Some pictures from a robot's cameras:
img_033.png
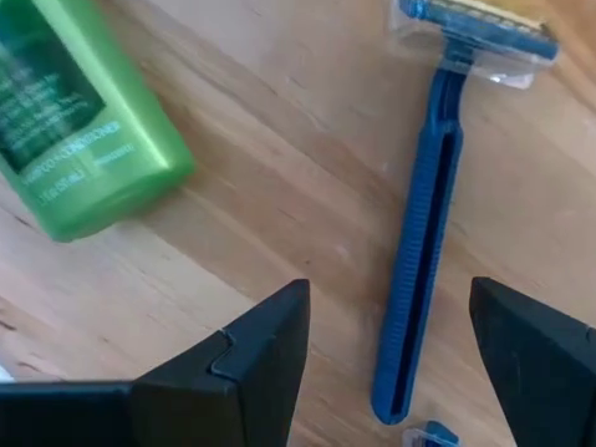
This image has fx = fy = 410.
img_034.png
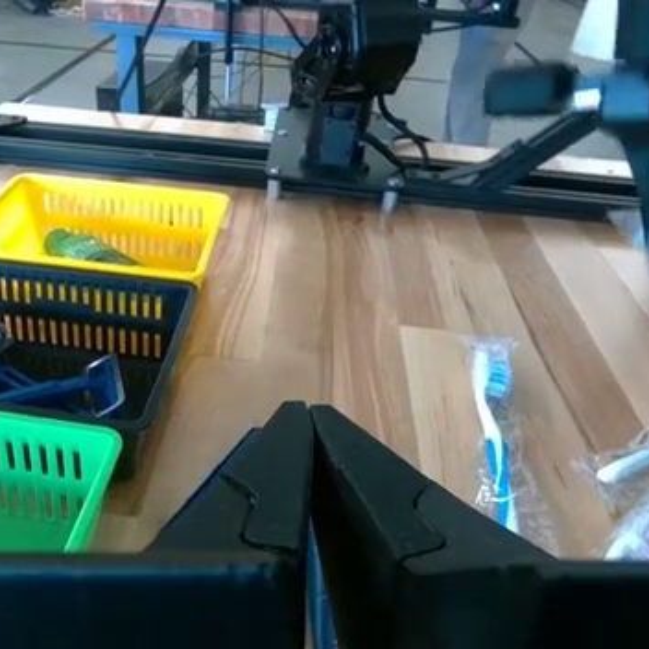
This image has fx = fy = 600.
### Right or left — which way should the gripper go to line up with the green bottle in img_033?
left

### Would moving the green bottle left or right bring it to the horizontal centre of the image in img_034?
right

